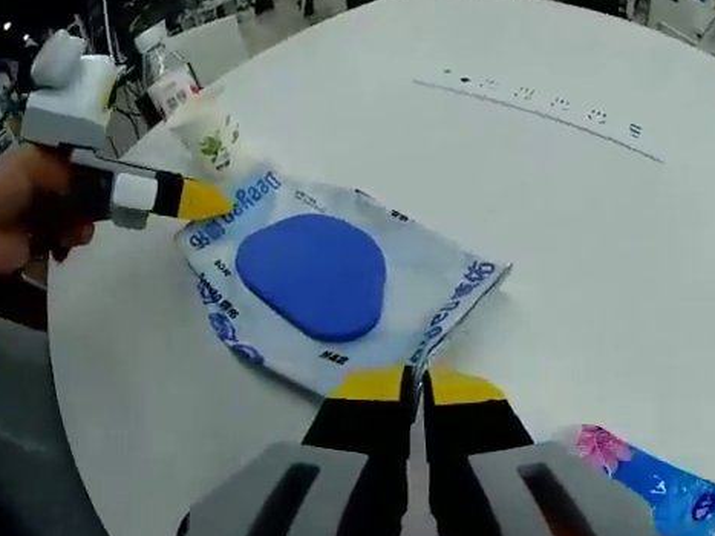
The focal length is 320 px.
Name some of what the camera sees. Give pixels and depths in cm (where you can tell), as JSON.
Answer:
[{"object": "blue-and-white wipes packet", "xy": [322, 277], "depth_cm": 18.6}, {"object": "white table", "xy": [656, 265], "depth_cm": 14.1}, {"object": "clear plastic bottle", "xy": [163, 81]}, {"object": "pink flower", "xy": [600, 446], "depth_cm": 10.0}, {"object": "white paper cup", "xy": [212, 130], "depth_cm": 25.8}]

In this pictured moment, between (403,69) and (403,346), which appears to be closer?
(403,346)

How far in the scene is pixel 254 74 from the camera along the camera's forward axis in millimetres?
488

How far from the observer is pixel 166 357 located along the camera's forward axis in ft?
0.68

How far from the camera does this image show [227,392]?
18.2 centimetres

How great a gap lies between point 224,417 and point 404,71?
40.0 centimetres

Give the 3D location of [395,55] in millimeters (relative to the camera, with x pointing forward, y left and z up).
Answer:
(382, -43, 295)

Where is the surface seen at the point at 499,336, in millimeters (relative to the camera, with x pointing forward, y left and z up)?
(157, -73, -38)

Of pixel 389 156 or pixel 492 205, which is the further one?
pixel 389 156

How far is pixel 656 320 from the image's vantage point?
12.6 centimetres

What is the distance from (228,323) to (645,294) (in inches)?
10.12

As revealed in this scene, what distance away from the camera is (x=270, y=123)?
0.35 metres

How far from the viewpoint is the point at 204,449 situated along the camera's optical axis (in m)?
0.16

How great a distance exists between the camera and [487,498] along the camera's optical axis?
0.05m

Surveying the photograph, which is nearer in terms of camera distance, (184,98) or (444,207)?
(444,207)

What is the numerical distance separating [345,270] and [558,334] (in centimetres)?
12.3

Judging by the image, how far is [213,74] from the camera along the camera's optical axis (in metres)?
1.57

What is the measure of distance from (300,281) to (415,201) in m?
0.10
